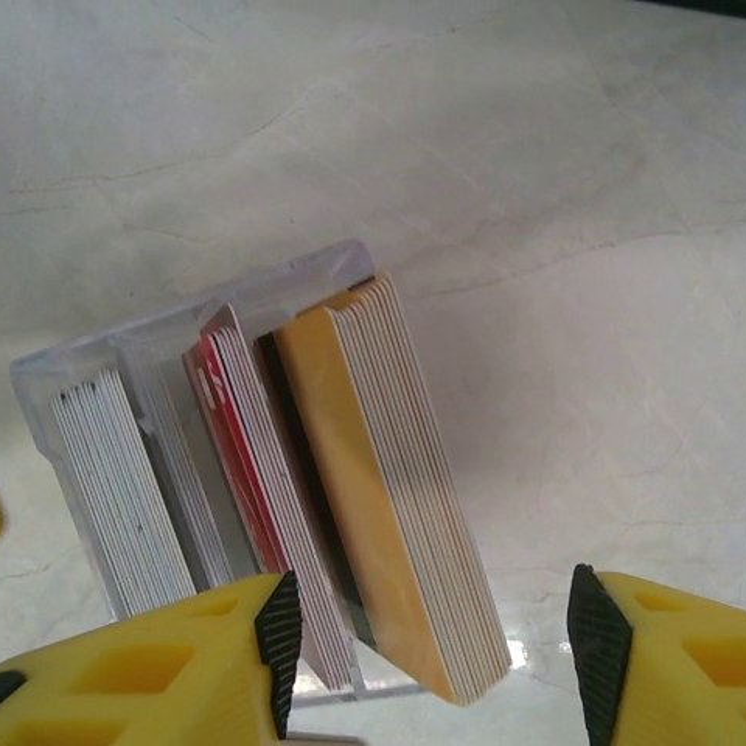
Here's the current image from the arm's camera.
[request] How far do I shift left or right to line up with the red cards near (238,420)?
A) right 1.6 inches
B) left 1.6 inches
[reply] B
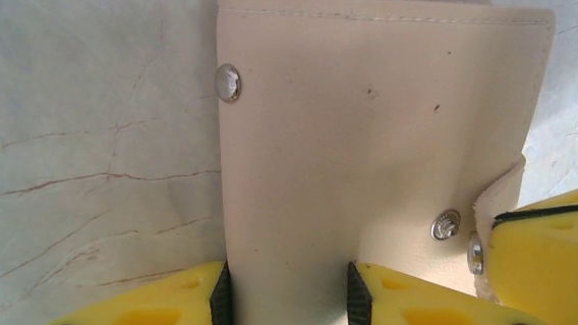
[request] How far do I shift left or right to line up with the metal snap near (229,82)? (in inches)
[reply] Left 0.4 inches.
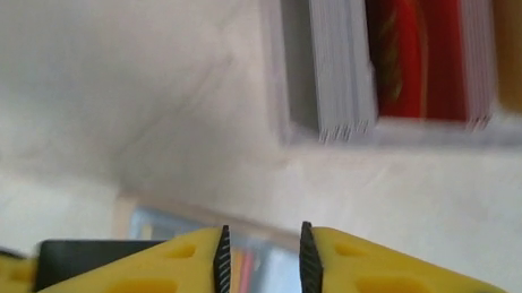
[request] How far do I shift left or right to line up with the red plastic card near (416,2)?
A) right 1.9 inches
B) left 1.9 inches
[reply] A
